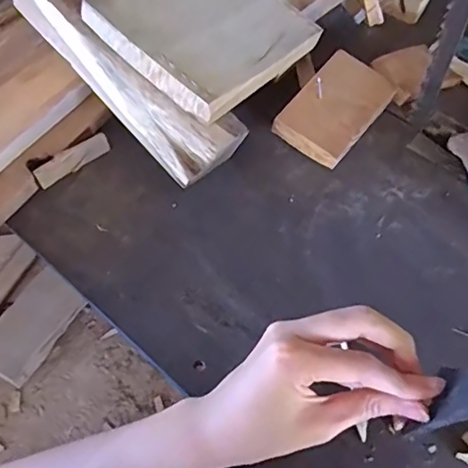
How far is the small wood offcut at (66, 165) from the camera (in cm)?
45.1
